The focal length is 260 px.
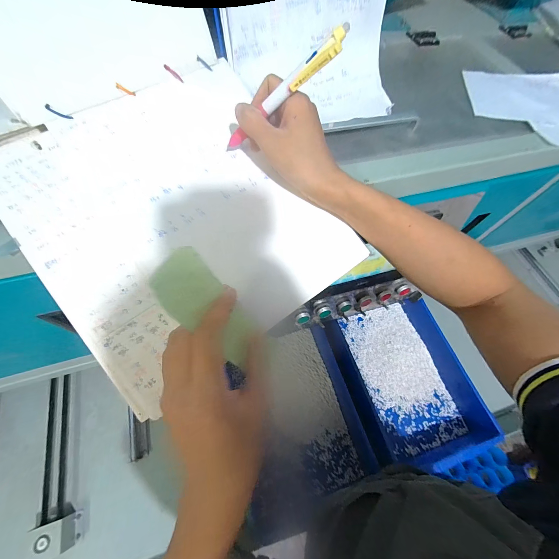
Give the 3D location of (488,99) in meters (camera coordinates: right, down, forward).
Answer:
(0.333, -0.288, 0.417)

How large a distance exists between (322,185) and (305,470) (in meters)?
0.64

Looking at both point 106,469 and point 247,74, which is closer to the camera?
point 247,74

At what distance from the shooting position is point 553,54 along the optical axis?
538 millimetres

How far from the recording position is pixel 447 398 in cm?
70.3

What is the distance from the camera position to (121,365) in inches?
9.17

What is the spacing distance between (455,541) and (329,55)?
390 millimetres

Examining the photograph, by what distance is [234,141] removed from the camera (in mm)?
272

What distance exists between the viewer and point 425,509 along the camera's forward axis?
247mm

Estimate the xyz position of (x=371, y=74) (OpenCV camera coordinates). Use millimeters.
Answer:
(129, -287, 367)

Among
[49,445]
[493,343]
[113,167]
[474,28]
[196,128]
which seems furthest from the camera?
[49,445]

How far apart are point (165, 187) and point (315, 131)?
15.8cm

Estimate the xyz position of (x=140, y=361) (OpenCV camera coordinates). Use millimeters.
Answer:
(-125, 73, 236)

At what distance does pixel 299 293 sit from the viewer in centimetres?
27.2

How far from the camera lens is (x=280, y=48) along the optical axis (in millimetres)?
326

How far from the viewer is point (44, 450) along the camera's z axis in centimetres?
62.9

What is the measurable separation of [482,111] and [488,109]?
1.1cm

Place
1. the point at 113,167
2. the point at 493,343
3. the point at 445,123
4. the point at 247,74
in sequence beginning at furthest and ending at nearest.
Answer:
the point at 445,123
the point at 247,74
the point at 113,167
the point at 493,343

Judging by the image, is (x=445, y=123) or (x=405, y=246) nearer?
(x=405, y=246)

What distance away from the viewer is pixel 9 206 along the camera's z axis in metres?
0.24

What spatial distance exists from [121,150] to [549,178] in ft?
2.12

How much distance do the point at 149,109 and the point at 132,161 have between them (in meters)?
0.07

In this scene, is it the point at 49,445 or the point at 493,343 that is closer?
the point at 493,343
